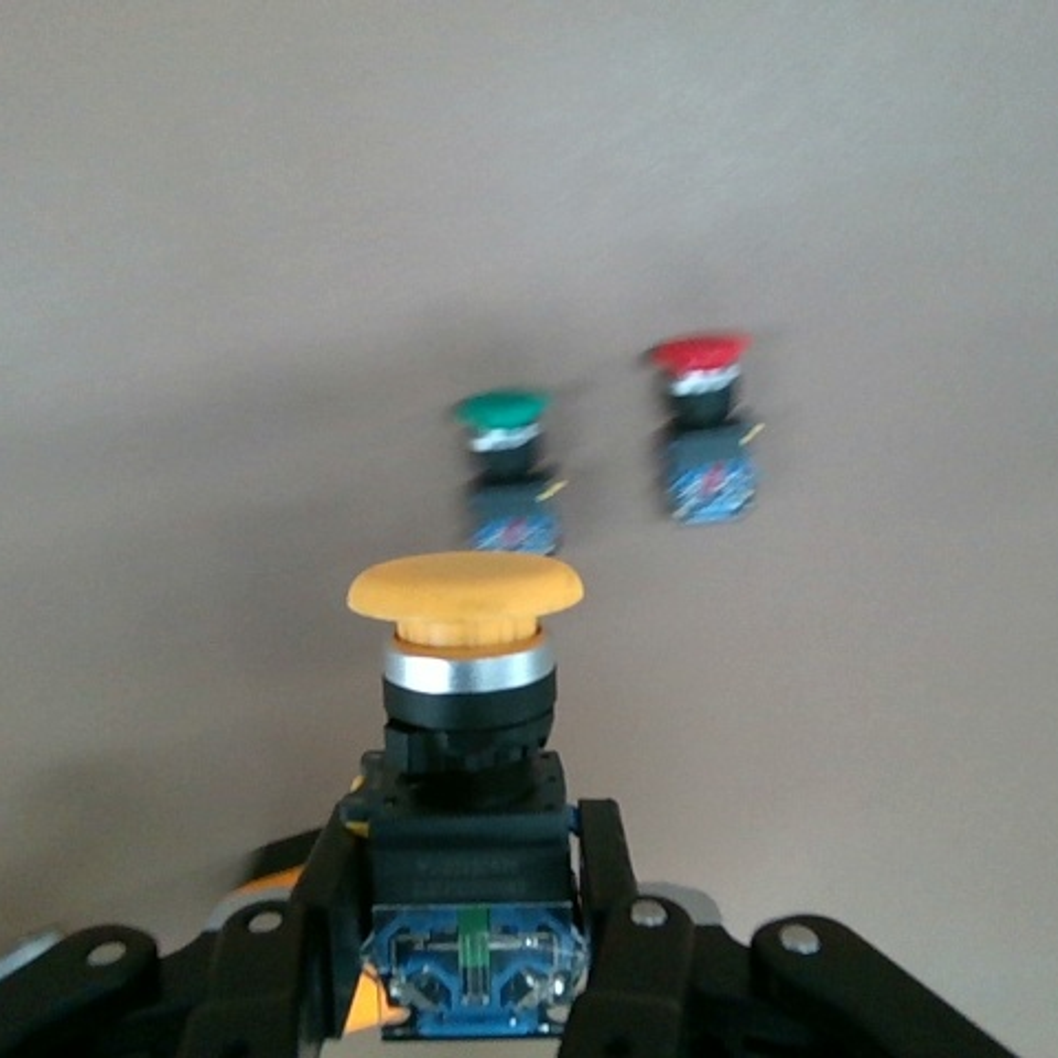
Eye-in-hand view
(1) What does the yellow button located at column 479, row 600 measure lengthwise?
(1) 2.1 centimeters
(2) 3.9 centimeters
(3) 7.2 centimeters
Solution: 2
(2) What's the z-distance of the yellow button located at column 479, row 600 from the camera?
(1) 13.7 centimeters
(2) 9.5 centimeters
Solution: 1
